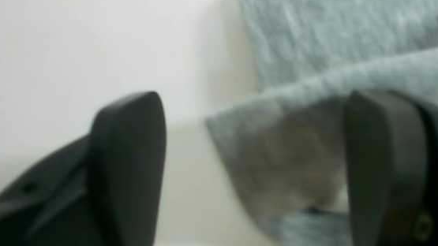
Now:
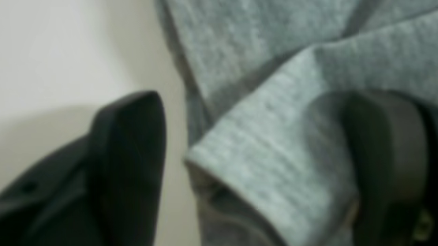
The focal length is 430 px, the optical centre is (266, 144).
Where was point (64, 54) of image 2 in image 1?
[178, 135]
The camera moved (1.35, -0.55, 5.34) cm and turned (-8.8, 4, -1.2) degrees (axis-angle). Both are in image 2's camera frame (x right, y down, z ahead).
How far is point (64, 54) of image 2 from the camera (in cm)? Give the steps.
In image 1: (178, 135)
Lens distortion: small
Corrected for the turn = (178, 135) rotated by (8.8, -4, 1.2) degrees = (145, 65)
Parallax in x = 145 - 64 = 81 px
Pixels from centre = 145 - 266 = -121 px
Depth = (focal length * move right - pixels from centre * move ahead) / parallax = (430 * 1.35 - (-121) * 5.34) / 81 = (580.5 - (-646.14)) / 81 = 1226.64 / 81 = 15.1 cm
